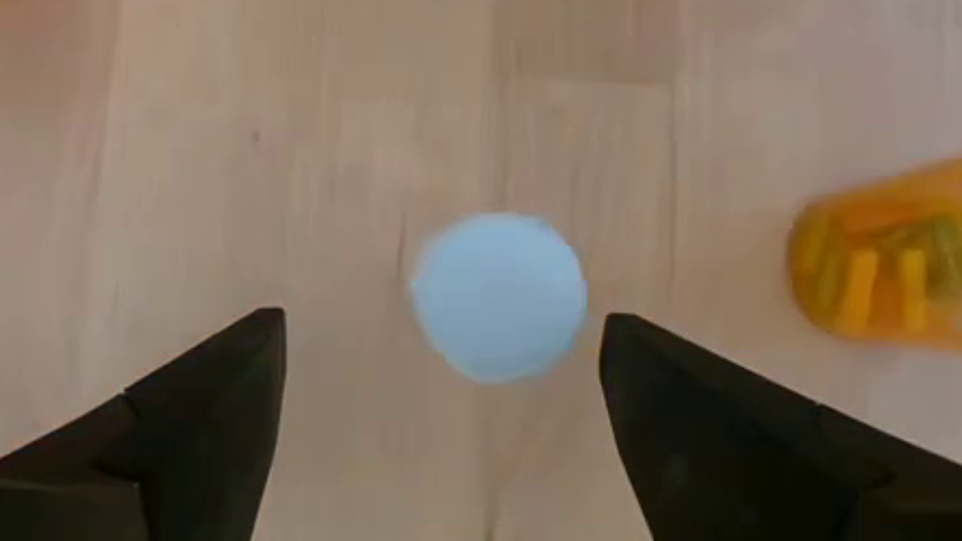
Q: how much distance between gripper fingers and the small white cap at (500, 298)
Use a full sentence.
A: The gap between the jaw tips and the small white cap at (500, 298) is about 1.2 centimetres.
